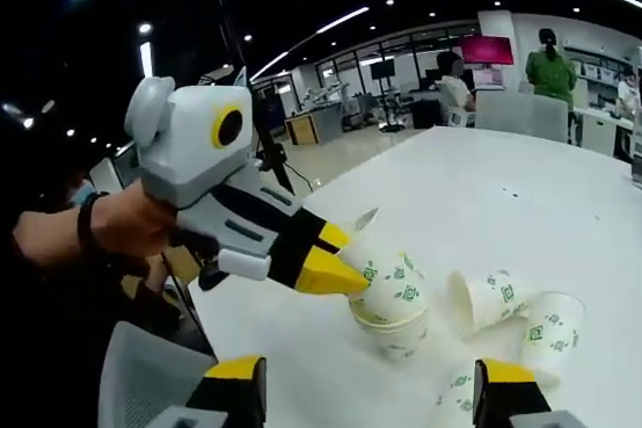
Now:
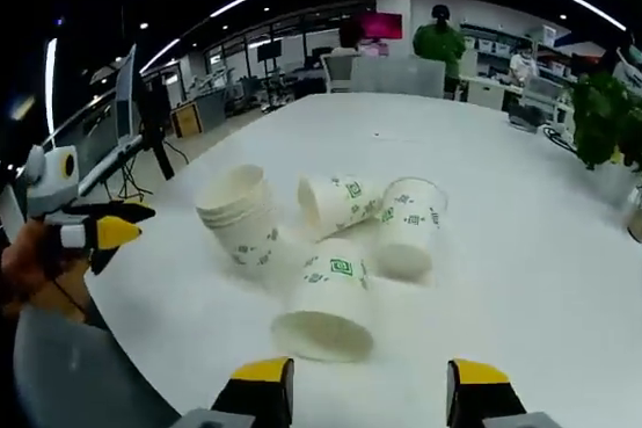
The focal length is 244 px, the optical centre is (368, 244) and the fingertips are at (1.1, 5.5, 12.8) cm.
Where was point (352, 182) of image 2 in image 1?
[507, 285]
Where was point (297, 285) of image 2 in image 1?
[447, 406]
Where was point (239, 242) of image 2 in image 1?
[390, 343]
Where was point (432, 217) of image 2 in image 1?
[574, 340]
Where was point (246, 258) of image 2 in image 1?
[393, 351]
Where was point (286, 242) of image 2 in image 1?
[433, 332]
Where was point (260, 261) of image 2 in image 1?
[405, 354]
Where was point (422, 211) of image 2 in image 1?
[567, 335]
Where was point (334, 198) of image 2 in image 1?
[489, 304]
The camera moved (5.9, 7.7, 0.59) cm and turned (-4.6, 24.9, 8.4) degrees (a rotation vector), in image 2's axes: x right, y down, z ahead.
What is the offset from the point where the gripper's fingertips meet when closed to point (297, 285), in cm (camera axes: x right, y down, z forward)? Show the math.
Match in image 1: (447, 406)
Lens distortion: too large to triangulate
Estimated depth ~ 16.8 cm
Right of the camera ~ -5.2 cm
Down from the camera ~ 3.0 cm
From the fingertips = (right, down, depth) - fingertips = (-5.2, 3.0, 16.8) - (1.1, 5.5, 12.8) = (-6.3, -2.5, 4.0) cm
Is that point where the fingertips would close? no
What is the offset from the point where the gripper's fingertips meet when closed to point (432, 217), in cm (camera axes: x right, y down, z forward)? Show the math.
Match in image 1: (574, 340)
Lens distortion: too large to triangulate
Estimated depth ~ 22.5 cm
Right of the camera ~ 6.1 cm
Down from the camera ~ -2.5 cm
From the fingertips = (right, down, depth) - fingertips = (6.1, -2.5, 22.5) - (1.1, 5.5, 12.8) = (5.0, -8.0, 9.7) cm
Is that point where the fingertips would close? no
